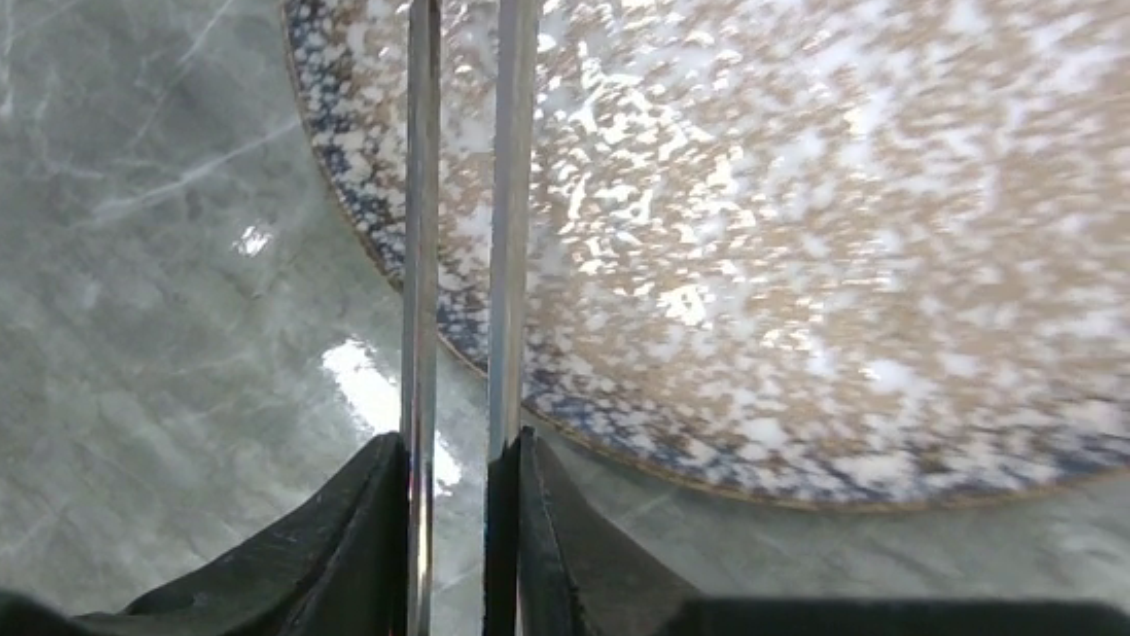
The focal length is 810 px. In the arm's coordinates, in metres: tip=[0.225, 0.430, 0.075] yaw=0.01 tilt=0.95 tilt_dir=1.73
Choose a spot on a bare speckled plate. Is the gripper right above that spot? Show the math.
Bare speckled plate: pixel (830, 198)
Spot straight below the gripper: (512, 441)
Gap right in the picture ≈ 0.076 m
Gap up in the picture ≈ 0.057 m
Picture right, in the arm's axes = (cos(yaw), sin(yaw)) = (cos(0.01), sin(0.01)) = (1.000, 0.010)
Picture up, in the arm's axes = (-sin(yaw), cos(yaw)) = (-0.010, 1.000)
Move = gap right · picture right + gap up · picture up = 0.076 · (1.000, 0.010) + 0.057 · (-0.010, 1.000) = (0.075, 0.058) m
Target = tip + move = (0.225, 0.430) + (0.075, 0.058) = (0.300, 0.488) m
Distance to move = √(0.075² + 0.058²) = 0.095 m
Lined up (within 0.02 m)? 0.095 ≥ 0.02, so no
